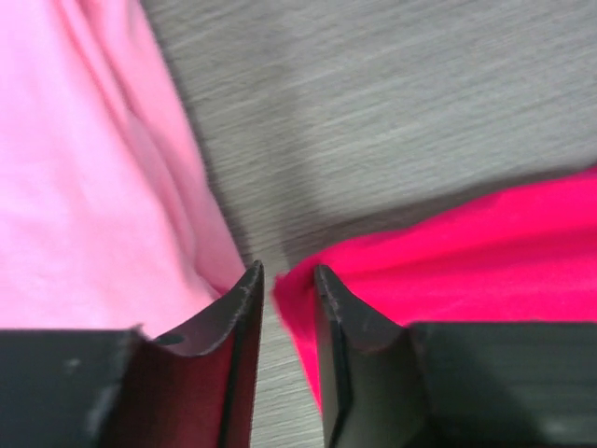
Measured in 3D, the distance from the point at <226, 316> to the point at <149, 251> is 74 millimetres.
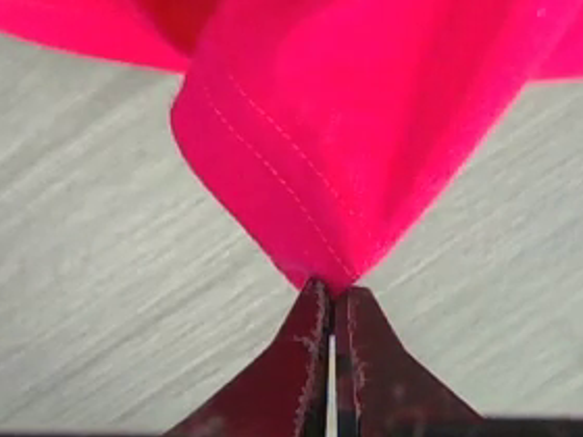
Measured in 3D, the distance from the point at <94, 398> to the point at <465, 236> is 134 millimetres.
